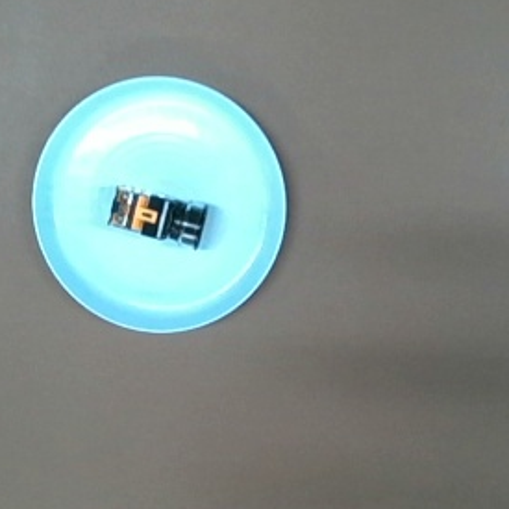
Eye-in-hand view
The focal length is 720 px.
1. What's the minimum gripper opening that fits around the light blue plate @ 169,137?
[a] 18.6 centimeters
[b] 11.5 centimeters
a
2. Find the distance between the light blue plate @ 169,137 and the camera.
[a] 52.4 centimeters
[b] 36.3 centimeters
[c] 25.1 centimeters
a
